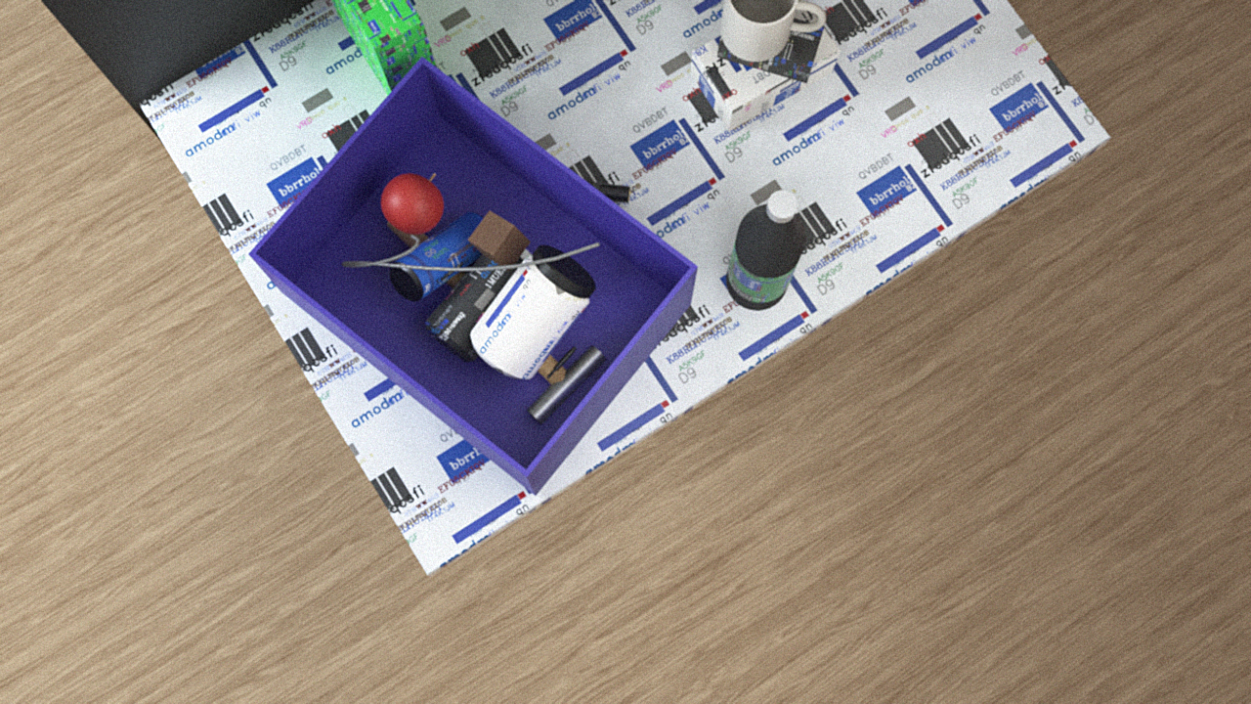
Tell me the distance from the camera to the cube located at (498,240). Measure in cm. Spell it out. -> one hundred seventy-two centimetres
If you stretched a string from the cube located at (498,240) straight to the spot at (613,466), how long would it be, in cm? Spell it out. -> ninety-six centimetres
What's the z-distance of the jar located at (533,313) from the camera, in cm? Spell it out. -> one hundred sixty-six centimetres
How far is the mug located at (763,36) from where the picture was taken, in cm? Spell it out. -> one hundred seventy centimetres
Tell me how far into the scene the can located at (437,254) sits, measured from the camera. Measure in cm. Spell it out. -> one hundred seventy-five centimetres
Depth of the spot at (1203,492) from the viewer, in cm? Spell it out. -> two hundred sixty centimetres
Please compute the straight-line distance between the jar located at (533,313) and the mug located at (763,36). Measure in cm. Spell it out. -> forty-one centimetres
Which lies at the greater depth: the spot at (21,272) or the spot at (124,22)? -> the spot at (21,272)
